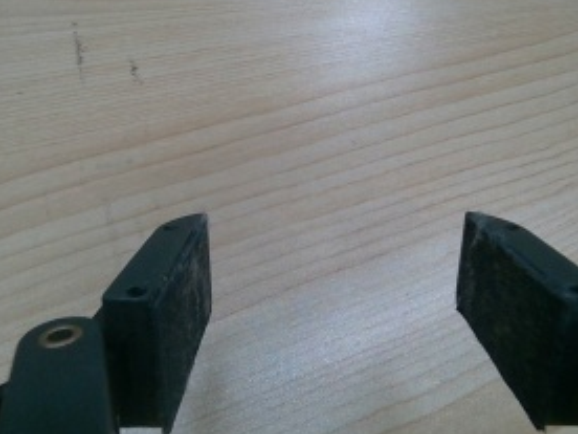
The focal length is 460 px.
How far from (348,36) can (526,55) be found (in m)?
0.086

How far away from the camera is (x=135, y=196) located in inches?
6.25

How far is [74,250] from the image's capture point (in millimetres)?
146

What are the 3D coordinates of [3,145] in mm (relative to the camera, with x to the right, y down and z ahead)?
(-105, -26, 166)

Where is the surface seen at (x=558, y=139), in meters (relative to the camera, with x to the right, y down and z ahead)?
(0.112, -0.032, 0.189)

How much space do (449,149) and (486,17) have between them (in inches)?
3.83

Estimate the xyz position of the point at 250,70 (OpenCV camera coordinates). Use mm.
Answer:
(-17, -64, 198)

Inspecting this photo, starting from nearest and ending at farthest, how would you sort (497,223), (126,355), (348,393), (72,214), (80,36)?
(126,355) → (497,223) → (348,393) → (72,214) → (80,36)

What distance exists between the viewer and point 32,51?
0.194m

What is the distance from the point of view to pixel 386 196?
167 mm

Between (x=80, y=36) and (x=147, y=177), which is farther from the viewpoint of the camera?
(x=80, y=36)

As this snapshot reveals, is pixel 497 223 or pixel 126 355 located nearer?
pixel 126 355

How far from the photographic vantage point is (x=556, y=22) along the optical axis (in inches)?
9.21

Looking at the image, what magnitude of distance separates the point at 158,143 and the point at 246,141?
33 mm

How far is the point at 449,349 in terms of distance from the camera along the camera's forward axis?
0.451 ft

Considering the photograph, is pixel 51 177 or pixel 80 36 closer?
pixel 51 177

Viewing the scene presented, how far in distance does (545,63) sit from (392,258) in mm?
137

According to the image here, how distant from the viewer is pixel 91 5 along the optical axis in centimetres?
21.3

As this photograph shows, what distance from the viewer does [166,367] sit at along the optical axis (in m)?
0.072

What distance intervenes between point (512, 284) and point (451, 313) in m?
0.065

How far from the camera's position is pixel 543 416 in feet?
0.243

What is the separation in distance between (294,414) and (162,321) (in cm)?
6.9

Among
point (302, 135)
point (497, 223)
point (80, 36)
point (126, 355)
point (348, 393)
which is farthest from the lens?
point (80, 36)
